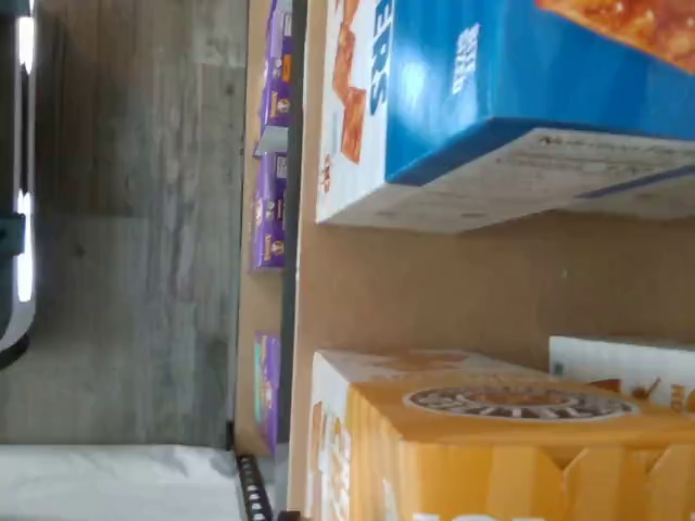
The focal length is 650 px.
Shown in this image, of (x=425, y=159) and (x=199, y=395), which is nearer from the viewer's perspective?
(x=425, y=159)

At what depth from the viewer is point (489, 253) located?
13.71 inches

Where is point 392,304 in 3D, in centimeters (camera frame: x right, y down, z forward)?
(1.8, 1.7, 33.6)

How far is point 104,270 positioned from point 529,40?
37.75 inches

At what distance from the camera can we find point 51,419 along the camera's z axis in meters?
0.96

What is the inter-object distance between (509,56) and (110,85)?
39.18 inches

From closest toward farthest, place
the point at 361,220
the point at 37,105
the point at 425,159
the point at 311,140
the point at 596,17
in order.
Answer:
the point at 596,17 < the point at 425,159 < the point at 361,220 < the point at 311,140 < the point at 37,105

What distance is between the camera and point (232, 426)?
0.99m

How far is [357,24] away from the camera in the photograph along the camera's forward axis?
0.25 meters

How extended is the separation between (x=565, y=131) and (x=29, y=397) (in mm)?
999

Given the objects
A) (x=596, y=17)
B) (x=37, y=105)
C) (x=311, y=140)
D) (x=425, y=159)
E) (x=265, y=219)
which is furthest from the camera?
(x=37, y=105)

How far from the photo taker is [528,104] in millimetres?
123

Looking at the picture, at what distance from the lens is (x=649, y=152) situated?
5.62 inches

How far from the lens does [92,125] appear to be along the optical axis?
992mm

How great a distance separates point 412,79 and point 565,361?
0.679 feet

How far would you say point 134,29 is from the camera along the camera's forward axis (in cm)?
101.2

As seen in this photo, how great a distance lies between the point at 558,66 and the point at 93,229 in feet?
3.17

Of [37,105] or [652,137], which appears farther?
[37,105]

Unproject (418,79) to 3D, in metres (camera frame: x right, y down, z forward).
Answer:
(0.016, -0.051, 0.173)

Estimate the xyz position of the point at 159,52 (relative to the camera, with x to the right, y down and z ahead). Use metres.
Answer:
(-0.306, -0.339, 1.019)

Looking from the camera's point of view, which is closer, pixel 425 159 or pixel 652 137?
pixel 652 137

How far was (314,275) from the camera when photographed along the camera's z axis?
1.077ft

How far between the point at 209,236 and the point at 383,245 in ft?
2.41
